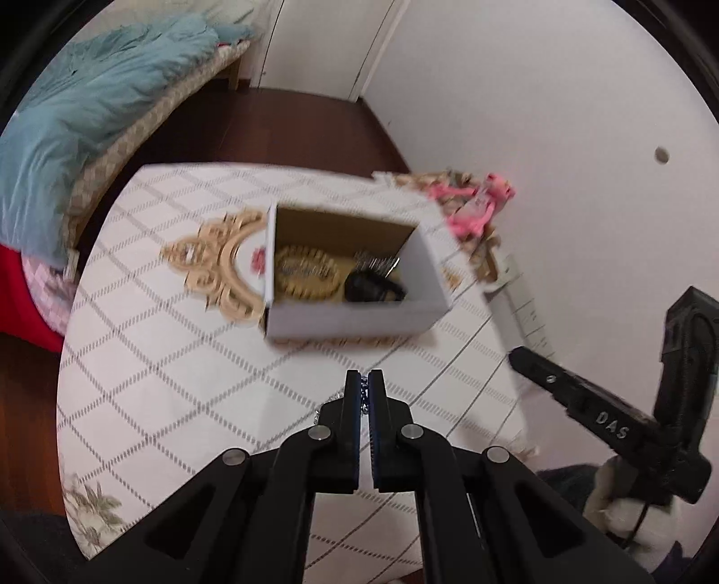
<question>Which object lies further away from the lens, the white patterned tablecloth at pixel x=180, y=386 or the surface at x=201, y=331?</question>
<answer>the surface at x=201, y=331</answer>
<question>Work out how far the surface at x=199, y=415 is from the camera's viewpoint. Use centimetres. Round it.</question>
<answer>20 centimetres</answer>
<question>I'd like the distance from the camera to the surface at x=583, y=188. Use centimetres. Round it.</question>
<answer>53 centimetres</answer>
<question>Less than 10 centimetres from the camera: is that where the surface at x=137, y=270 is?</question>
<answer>nope</answer>
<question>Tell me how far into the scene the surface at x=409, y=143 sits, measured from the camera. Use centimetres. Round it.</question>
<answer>132 centimetres</answer>
